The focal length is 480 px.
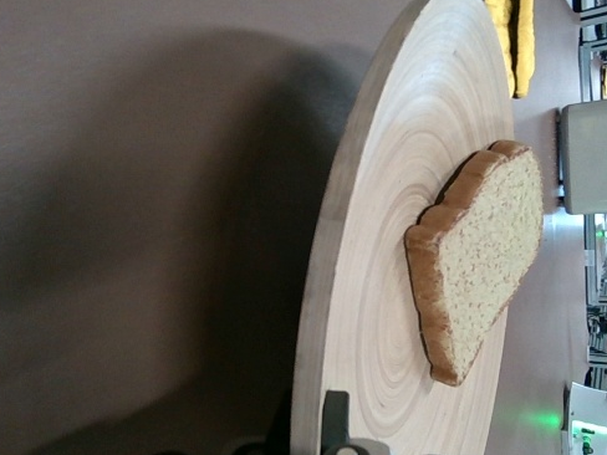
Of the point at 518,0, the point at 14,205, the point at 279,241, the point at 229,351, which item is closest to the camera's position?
the point at 14,205

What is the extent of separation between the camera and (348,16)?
0.278 meters

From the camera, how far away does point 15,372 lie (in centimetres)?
12.7

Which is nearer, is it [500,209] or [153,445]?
[153,445]

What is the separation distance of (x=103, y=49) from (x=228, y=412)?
0.438ft

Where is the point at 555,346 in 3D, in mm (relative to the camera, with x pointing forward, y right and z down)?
(951, 526, 248)

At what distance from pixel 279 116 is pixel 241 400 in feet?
0.407

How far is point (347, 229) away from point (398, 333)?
12.8 cm

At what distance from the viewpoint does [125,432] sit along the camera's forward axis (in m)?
0.150

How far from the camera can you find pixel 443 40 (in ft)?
0.643

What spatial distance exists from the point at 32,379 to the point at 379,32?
27.3 cm

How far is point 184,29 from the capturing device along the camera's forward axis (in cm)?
17.9

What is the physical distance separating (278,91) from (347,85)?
0.066 m

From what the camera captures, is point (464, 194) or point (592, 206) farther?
point (592, 206)

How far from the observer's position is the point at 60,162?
14.0 centimetres

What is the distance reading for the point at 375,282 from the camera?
0.202 meters

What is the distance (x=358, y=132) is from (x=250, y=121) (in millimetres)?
88

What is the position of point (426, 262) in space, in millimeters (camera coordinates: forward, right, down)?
(220, 57, 17)

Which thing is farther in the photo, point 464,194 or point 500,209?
point 500,209

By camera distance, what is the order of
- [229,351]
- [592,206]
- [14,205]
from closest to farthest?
[14,205] < [229,351] < [592,206]

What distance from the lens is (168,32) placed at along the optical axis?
0.173 metres

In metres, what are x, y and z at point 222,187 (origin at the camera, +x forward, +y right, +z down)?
(0.190, -0.031, -0.015)

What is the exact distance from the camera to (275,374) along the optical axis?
210 mm
